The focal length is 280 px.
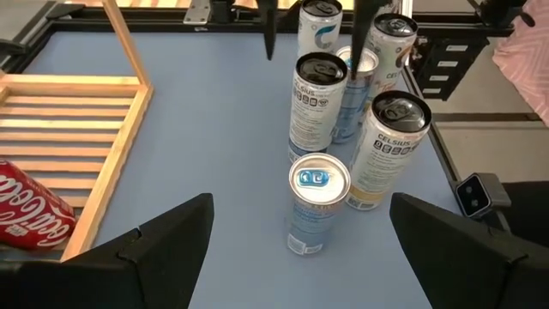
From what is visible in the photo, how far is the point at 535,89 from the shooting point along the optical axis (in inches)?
61.77

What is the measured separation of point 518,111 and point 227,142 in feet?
6.430

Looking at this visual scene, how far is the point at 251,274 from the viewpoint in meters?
0.311

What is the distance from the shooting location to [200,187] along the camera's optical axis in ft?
1.235

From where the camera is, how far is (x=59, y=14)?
0.599m

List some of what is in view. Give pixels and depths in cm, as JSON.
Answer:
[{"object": "cans", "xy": [317, 202], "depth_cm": 22.4}]

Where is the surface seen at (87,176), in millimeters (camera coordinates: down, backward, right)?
(27, -376, -258)

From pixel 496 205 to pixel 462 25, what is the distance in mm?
540

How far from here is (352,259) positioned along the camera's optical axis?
32.2cm

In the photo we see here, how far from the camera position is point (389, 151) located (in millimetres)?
261

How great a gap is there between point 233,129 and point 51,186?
0.254 m

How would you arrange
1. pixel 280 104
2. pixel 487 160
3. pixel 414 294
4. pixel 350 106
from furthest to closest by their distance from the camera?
pixel 487 160, pixel 280 104, pixel 350 106, pixel 414 294

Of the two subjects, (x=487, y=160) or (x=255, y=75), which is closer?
(x=255, y=75)

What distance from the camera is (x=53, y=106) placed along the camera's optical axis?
1.495ft

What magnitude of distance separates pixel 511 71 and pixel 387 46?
6.432 ft

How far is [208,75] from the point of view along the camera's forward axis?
0.515 m

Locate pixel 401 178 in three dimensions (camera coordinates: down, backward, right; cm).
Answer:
(3.0, -39.2, 17.5)

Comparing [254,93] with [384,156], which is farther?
[254,93]
